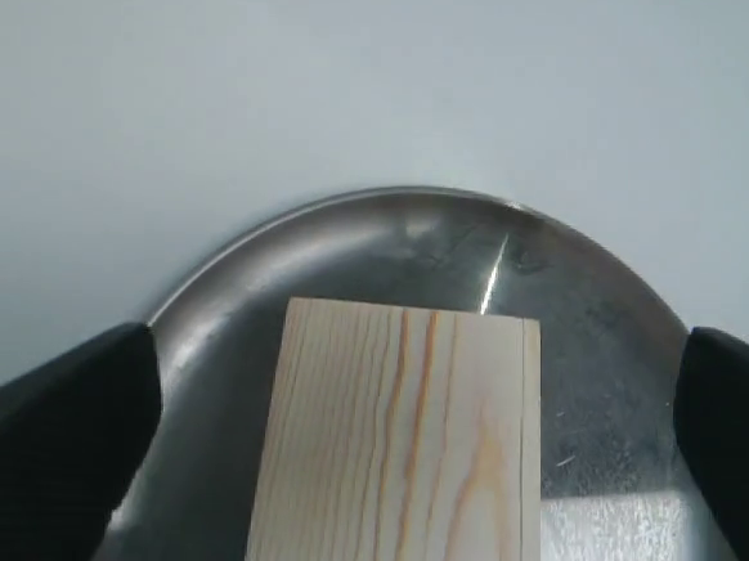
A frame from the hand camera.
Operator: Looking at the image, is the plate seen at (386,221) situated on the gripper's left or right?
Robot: left
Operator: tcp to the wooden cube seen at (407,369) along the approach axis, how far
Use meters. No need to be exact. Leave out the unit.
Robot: 0.06
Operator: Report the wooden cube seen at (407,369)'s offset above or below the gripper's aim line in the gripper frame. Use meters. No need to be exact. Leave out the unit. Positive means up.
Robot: -0.03
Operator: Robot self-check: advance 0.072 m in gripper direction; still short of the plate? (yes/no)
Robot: yes
